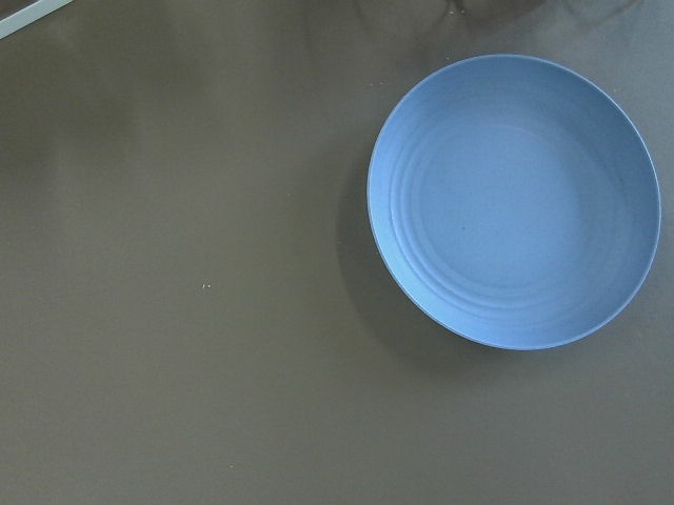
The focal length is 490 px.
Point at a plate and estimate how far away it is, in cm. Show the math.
Location: (515, 201)
Edges: (406, 94), (622, 310)
Apparent size = sqrt((622 - 406)^2 + (310 - 94)^2) = 305 px
Real size ≈ 22.7 cm
Depth = focal length * real size / apparent size = 490 * 22.7 / 305 = 36.5 cm
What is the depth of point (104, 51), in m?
0.382
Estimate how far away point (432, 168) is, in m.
0.388
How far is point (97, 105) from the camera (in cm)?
37.6
